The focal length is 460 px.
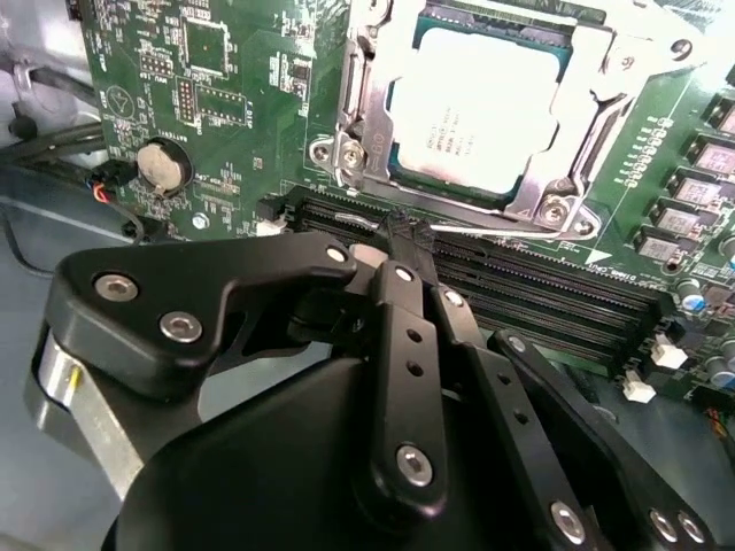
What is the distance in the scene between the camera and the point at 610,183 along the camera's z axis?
142mm

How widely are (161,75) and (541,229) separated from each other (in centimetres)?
14.6

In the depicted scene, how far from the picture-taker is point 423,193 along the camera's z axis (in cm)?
15.5

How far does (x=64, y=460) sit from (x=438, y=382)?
0.386 ft

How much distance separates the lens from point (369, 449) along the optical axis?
0.207 ft

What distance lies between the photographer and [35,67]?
19.6cm

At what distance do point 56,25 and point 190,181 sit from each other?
0.081 m

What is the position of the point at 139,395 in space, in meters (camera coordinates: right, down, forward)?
(-0.034, 0.018, 0.068)

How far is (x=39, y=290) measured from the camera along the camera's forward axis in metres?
0.180

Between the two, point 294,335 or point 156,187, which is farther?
point 156,187

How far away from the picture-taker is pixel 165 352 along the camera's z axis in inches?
2.56

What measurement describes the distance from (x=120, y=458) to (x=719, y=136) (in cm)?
15.9

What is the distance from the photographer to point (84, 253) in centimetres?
7.4

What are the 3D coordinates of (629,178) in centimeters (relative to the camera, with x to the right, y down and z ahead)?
(8.1, -2.9, 13.9)

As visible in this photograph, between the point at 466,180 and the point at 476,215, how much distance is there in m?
0.016

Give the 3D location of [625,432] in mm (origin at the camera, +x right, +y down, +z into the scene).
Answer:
(98, 60, 170)

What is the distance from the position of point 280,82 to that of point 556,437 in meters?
0.134

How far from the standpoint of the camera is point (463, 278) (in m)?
0.176

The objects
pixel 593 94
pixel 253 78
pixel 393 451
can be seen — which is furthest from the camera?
pixel 253 78

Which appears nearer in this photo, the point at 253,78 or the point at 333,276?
the point at 333,276

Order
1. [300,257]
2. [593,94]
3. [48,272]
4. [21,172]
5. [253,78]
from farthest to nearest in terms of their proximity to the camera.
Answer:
[21,172] > [48,272] > [253,78] > [593,94] > [300,257]

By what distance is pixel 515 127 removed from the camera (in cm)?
13.3

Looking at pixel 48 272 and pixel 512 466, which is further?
pixel 48 272
